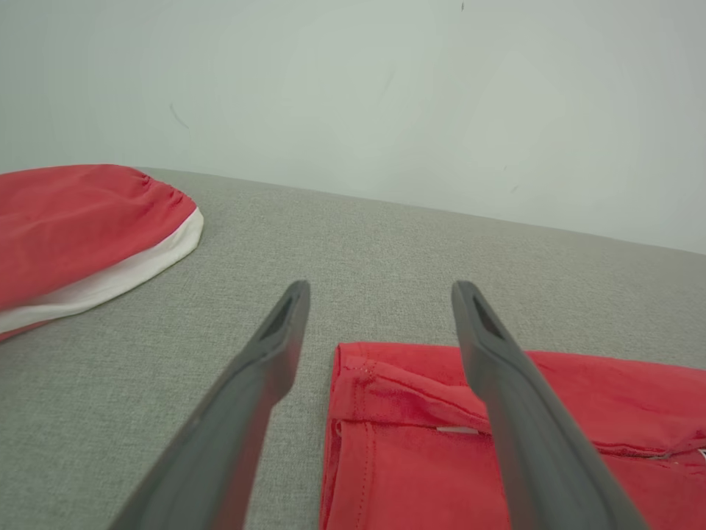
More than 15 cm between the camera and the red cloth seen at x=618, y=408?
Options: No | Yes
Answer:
Yes
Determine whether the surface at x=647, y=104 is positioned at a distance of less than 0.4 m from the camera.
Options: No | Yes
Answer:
No
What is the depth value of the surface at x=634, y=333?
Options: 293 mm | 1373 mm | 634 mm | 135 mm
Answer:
293 mm
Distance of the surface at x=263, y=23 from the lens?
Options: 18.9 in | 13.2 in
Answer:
18.9 in
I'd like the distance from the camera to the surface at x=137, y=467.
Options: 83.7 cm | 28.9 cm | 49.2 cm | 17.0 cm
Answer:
17.0 cm
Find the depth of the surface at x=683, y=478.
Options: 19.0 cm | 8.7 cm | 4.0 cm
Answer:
19.0 cm
